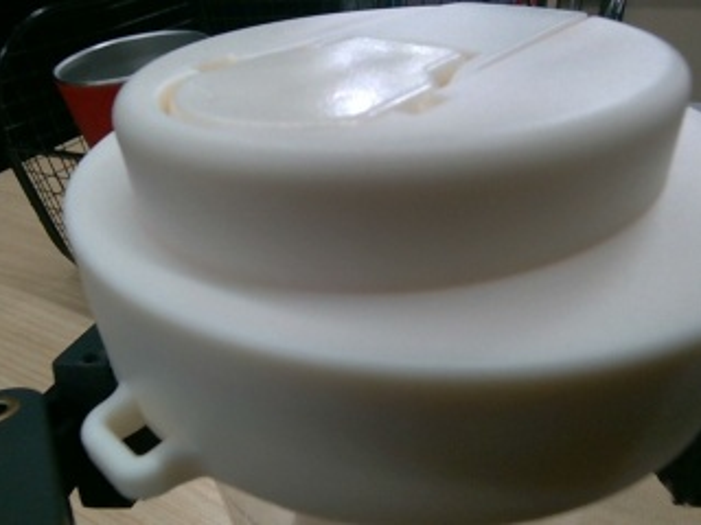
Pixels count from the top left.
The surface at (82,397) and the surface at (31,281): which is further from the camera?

surface at (31,281)

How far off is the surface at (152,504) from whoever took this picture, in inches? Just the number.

8

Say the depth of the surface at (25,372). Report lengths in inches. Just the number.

11

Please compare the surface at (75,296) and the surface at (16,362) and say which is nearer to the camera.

surface at (16,362)

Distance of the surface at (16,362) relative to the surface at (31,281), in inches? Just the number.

3

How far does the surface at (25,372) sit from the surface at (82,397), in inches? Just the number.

10

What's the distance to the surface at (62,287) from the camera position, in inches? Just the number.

13

